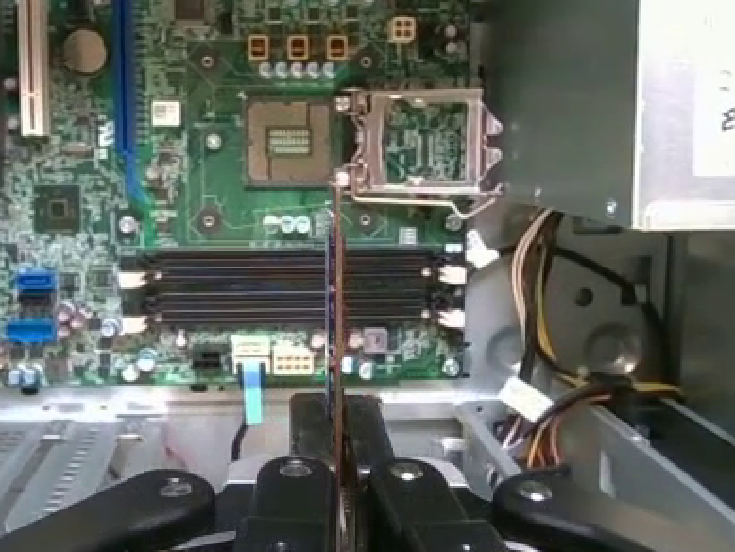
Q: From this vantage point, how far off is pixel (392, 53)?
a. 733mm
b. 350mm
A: b
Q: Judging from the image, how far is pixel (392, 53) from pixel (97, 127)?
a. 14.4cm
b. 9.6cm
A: a
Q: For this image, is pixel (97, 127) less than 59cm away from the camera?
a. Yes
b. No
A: a
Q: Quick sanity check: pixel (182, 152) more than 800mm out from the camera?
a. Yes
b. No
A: b
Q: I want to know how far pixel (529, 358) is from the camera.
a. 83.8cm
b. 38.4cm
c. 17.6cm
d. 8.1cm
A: b
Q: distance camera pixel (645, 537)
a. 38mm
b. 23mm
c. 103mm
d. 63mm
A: c
